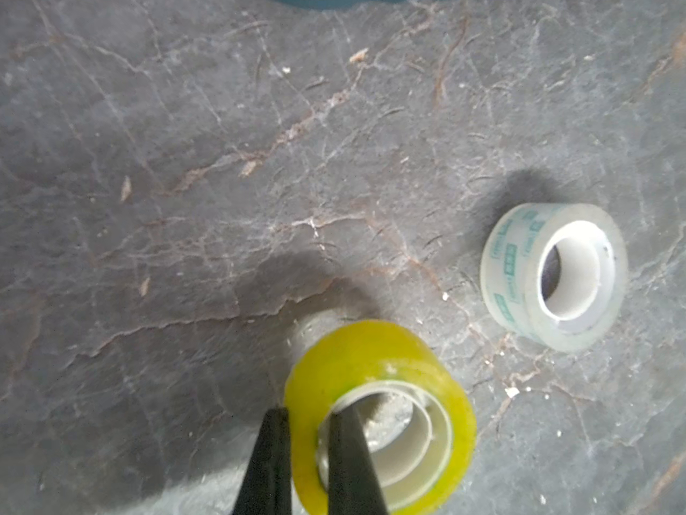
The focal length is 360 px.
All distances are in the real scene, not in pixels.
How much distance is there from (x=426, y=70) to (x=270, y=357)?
0.330 feet

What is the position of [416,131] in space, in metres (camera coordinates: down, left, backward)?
(-0.040, -0.024, -0.121)

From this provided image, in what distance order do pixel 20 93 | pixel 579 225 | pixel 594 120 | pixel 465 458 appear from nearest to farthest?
pixel 20 93 < pixel 465 458 < pixel 579 225 < pixel 594 120

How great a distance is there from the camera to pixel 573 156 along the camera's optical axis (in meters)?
0.149

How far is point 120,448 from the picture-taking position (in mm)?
98

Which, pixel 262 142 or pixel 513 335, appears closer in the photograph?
pixel 262 142

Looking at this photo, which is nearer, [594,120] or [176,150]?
[176,150]

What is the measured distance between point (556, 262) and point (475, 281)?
3.8 cm

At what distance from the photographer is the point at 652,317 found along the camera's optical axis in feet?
0.583

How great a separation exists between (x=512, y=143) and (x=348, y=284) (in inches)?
3.10

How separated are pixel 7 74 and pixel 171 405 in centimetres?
9.1

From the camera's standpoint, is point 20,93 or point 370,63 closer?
point 20,93

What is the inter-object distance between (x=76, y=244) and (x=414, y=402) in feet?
0.319

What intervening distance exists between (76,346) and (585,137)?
0.188 metres

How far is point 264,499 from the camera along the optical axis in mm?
67

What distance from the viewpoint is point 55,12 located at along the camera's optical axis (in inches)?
3.07

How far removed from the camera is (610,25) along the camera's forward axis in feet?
0.487

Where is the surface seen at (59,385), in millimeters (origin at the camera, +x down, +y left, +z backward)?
(31, 75, -90)

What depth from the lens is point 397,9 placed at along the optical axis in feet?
0.370

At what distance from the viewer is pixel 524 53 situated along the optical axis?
134 millimetres

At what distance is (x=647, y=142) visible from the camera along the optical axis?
6.47 inches

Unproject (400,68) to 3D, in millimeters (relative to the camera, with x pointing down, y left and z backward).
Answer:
(-58, -18, -116)

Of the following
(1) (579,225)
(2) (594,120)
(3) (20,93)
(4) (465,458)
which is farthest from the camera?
(2) (594,120)
